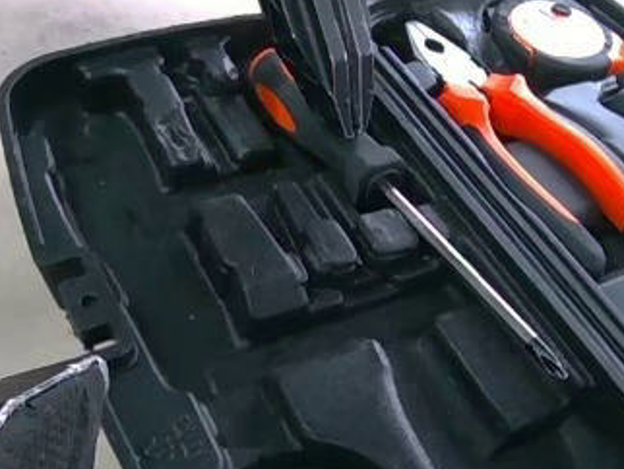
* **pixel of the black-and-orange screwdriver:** (x=471, y=272)
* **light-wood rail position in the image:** not in frame
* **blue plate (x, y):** no blue plate in view
